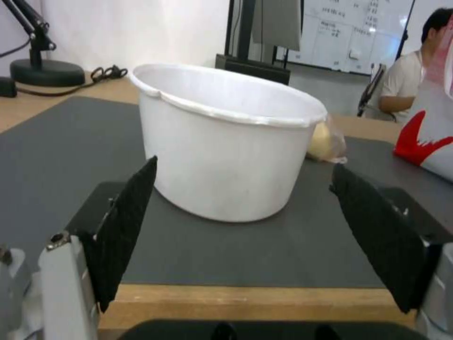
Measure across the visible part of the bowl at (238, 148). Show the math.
Actual size ≈ 16.9 cm
Edges: (141, 127), (302, 163)
Apparent size = sqrt((302 - 141)^2 + (163 - 127)^2) = 165 px
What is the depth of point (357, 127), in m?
0.696
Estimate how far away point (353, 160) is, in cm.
44.5
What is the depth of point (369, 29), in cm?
276.1
